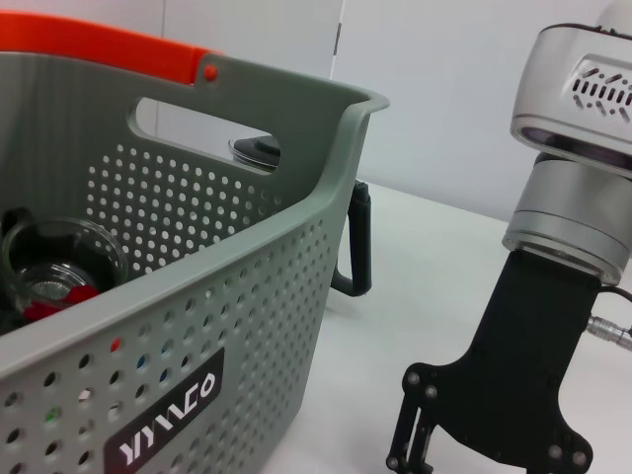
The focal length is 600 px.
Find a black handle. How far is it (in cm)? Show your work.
Pixel: (354, 286)
Edge pixels: (348, 295), (370, 200)
Size in the image = sqrt((370 - 348)^2 + (295 - 200)^2) = 98 px
Physical size: about 8.0 cm
Distance = focal length * physical size / size in the image = 600 * 8.0 / 98 = 49.0 cm
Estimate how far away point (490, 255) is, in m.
0.685
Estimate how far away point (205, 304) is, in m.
0.194
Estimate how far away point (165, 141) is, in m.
0.401
